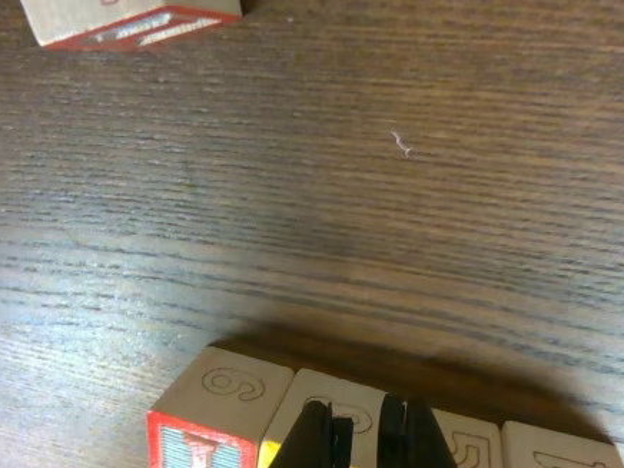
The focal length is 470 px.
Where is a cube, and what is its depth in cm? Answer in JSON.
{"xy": [83, 23], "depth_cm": 8.4}
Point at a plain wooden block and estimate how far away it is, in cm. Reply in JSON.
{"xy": [471, 435], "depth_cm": 12.4}
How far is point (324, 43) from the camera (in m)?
0.104
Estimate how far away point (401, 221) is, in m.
0.116
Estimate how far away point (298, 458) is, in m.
0.066
